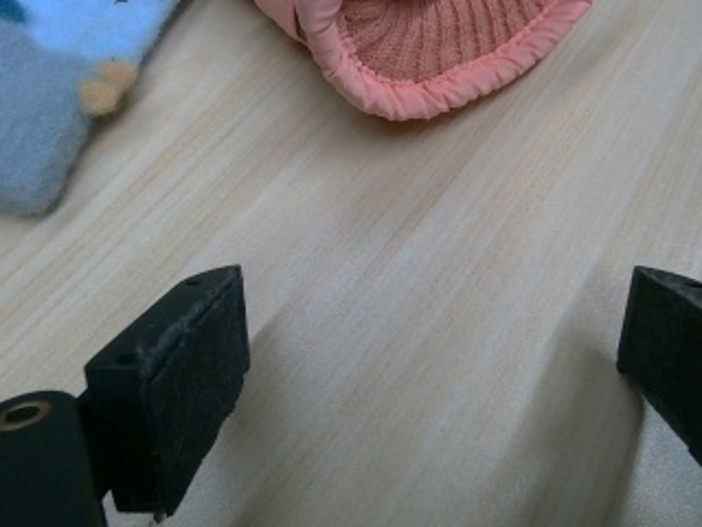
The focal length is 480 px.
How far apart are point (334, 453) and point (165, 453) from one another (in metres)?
0.040

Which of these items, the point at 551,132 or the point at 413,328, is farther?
the point at 551,132

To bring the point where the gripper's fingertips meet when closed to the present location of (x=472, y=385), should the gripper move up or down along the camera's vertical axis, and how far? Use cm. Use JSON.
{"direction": "down", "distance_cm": 1.9}

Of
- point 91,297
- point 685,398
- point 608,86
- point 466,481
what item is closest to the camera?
point 685,398

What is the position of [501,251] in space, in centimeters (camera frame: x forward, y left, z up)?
(11.4, -3.7, 0.3)

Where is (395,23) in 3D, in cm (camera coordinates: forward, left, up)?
(10.8, -1.0, 5.5)

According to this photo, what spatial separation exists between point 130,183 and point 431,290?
3.31 inches

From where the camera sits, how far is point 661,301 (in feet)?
0.247

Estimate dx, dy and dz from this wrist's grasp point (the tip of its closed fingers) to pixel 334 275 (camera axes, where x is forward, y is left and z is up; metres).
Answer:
(0.002, 0.023, 0.005)

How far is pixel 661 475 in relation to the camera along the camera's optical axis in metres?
0.089

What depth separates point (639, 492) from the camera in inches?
3.46

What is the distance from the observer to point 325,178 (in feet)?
0.419

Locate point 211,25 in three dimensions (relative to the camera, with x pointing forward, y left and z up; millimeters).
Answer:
(160, 45, 78)

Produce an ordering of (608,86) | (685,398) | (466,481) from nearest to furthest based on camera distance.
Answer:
(685,398), (466,481), (608,86)

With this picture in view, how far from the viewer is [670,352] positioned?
7.4cm

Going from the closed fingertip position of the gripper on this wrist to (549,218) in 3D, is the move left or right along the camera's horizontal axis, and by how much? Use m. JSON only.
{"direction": "right", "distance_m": 0.031}

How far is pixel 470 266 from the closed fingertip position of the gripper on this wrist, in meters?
0.011

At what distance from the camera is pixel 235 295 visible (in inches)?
3.45

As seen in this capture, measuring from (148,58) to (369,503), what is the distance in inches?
5.65

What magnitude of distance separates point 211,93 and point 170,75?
0.053 ft

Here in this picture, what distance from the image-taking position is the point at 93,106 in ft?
0.424

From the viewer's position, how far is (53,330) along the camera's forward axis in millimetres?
113

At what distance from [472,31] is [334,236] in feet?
0.209

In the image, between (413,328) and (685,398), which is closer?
(685,398)

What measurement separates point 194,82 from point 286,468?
0.114 meters

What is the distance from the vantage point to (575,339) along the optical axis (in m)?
0.103

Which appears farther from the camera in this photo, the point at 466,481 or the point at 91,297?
the point at 91,297
